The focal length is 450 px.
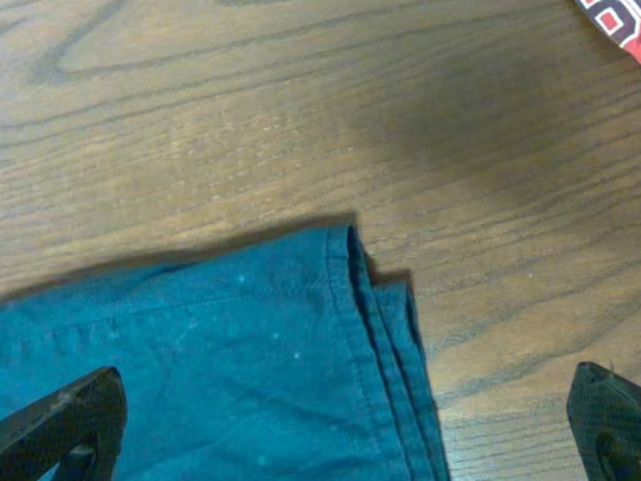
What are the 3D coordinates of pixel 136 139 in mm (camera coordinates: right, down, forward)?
(-111, -61, 278)

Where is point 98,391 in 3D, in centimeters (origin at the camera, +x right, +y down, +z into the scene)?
(-4.2, 2.9, 8.8)

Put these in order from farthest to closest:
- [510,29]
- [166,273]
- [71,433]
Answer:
[166,273] > [510,29] > [71,433]

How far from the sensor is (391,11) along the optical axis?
0.798ft

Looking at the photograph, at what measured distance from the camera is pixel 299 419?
0.232 meters

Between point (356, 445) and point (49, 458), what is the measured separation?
6.82 inches

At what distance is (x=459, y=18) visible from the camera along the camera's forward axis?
0.763ft

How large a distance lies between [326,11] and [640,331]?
0.750ft

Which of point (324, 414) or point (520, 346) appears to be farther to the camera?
point (324, 414)

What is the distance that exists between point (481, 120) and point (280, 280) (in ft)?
0.436

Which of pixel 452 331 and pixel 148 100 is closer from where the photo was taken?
pixel 452 331

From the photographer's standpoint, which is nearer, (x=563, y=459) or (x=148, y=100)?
(x=563, y=459)

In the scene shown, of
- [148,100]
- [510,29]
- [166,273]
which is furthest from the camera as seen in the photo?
[148,100]

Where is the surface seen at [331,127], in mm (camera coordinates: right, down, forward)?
(6, -62, 245)

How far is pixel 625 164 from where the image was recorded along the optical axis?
0.203 meters

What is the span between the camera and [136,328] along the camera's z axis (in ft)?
0.861

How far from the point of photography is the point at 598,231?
0.203 m

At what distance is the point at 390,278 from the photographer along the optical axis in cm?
22.8

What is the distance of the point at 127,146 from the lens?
0.915 feet

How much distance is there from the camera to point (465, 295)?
217mm

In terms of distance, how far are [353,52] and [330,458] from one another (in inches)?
8.43

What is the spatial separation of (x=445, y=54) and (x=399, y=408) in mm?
182

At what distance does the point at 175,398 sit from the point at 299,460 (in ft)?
0.251
